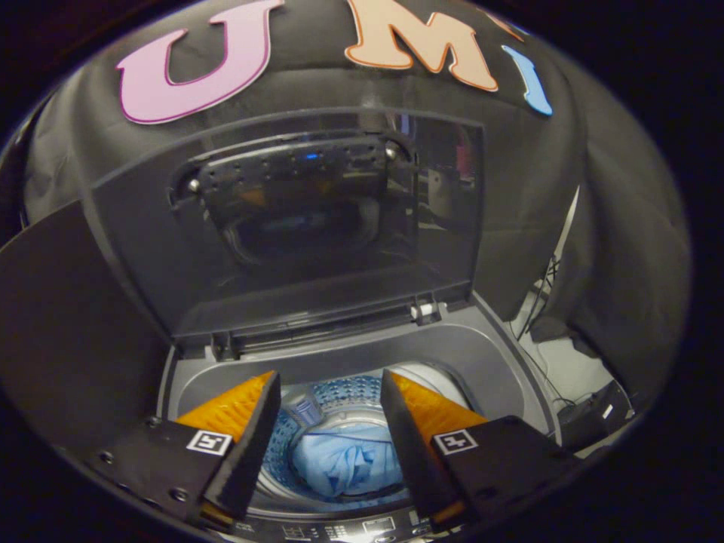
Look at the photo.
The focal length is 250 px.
the point at (462, 305) depth (from camera) - 27 cm
far object the point at (434, 278) vs the point at (274, 189) - the point at (434, 278)
the washing machine at (489, 354) depth - 22 cm
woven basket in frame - no
